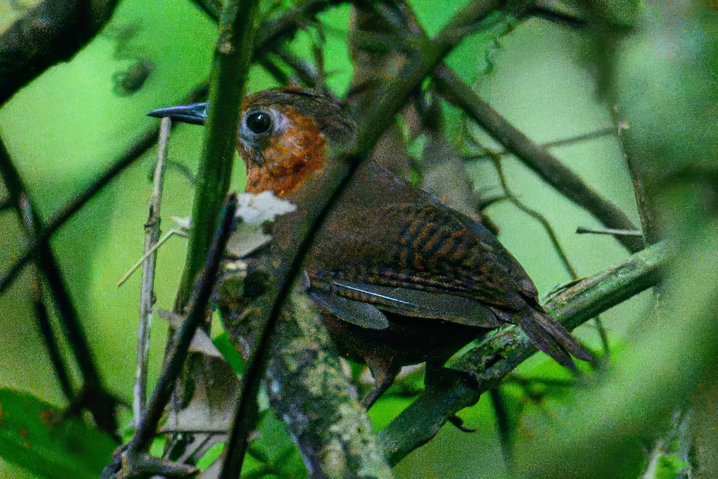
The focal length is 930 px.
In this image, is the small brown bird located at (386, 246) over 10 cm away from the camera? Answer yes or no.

yes

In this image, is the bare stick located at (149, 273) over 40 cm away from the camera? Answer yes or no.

no

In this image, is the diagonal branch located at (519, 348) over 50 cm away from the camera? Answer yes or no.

no

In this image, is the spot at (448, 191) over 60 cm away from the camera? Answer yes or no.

no

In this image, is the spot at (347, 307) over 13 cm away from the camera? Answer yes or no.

yes

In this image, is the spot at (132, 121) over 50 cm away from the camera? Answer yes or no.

no

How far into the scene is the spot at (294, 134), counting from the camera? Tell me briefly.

25.7 cm.

